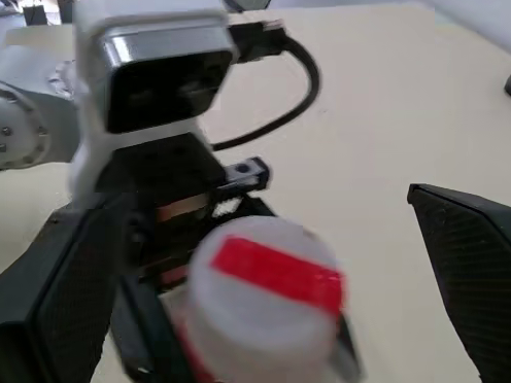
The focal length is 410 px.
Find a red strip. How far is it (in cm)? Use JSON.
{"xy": [300, 280], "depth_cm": 9.9}
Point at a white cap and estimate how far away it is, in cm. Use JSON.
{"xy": [263, 342], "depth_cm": 9.1}
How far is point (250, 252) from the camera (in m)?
0.103
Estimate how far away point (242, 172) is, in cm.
16.6
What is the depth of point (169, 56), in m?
0.115
